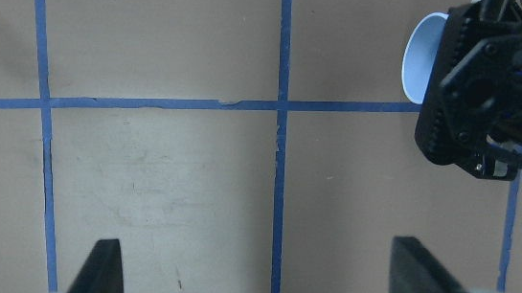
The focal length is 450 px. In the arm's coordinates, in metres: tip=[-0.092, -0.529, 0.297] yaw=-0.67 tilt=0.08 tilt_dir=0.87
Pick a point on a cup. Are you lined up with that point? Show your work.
Cup: pixel (422, 45)
Spot straight below the gripper: (241, 139)
Offset right in the picture ≈ 0.171 m
Offset up in the picture ≈ 0.090 m
Picture right, in the arm's axes = (cos(yaw), sin(yaw)) = (cos(-0.67), sin(-0.67)) = (0.784, -0.621)
Picture up, in the arm's axes = (-sin(yaw), cos(yaw)) = (0.621, 0.784)
Move = offset right × picture right + offset up × picture up = 0.171 × (0.784, -0.621) + 0.090 × (0.621, 0.784) = (0.190, -0.036) m
New position = tip + move = (-0.092, -0.529) + (0.190, -0.036) = (0.098, -0.565) m
Distance to move = √(0.190² + (-0.036)²) = 0.193 m
Lined up (within 0.02 m)? 0.193 ≥ 0.02, so no
